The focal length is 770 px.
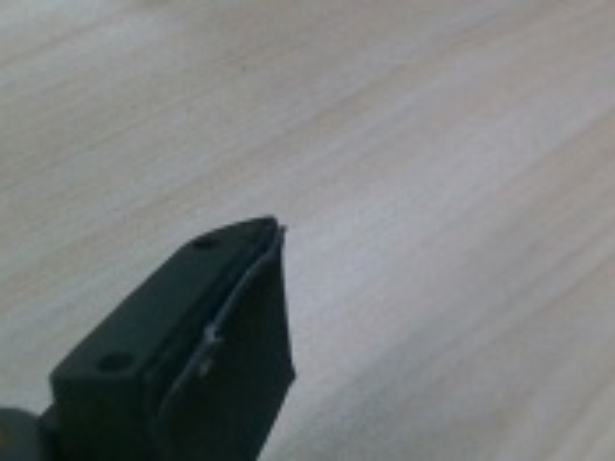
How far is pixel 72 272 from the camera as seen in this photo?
0.15 metres

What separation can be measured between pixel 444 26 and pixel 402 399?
95 millimetres

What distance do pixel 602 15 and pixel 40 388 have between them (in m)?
0.16

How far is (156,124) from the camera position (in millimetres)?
169

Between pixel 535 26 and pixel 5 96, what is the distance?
0.401ft

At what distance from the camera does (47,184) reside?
0.16 m

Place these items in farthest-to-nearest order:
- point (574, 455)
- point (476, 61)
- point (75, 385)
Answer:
point (476, 61) > point (574, 455) > point (75, 385)

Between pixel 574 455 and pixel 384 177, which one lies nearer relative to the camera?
pixel 574 455

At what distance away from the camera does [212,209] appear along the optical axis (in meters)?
0.16

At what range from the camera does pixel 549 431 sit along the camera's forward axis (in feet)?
0.46

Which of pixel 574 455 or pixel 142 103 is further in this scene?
pixel 142 103

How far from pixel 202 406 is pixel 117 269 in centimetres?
7.9

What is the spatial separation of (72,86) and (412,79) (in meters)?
0.07

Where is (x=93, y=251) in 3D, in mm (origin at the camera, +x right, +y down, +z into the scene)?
(-39, 4, 156)

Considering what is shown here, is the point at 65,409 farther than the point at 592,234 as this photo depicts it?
No

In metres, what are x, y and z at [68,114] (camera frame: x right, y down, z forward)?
(-0.047, -0.024, 0.170)

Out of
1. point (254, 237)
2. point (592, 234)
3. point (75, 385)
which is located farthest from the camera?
point (592, 234)

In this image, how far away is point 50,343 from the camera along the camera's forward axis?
0.15 m

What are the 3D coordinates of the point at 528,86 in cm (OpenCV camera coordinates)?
(5.4, -3.5, 18.0)

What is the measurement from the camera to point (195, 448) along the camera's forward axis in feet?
0.25

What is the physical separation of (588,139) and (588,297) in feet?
0.14

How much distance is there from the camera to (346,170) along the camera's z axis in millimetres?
166

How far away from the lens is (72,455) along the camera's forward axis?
2.85 inches
